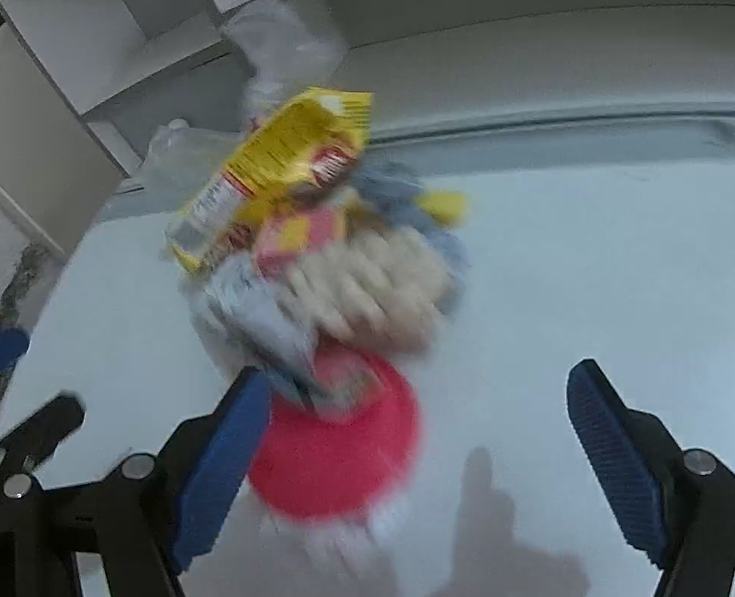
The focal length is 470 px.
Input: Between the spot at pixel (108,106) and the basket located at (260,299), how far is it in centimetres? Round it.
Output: I don't see any basket in this image.
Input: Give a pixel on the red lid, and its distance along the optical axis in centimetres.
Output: (336,452), 17 centimetres
